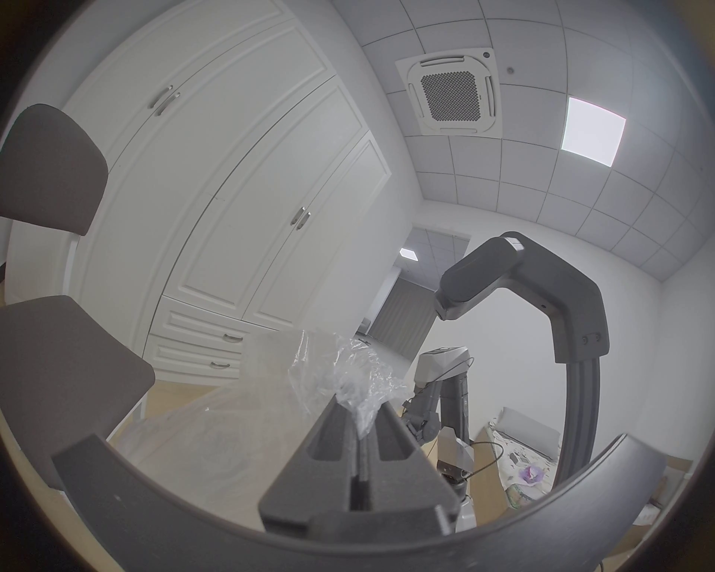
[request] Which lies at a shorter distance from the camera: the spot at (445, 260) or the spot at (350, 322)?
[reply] The spot at (350, 322)
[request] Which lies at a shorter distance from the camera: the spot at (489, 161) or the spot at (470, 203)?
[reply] The spot at (489, 161)
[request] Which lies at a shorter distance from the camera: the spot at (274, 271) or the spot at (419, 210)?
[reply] The spot at (274, 271)
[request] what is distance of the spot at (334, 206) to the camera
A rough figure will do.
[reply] Approx. 1.1 m
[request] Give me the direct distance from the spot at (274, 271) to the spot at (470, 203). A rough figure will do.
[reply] Approx. 2.9 m
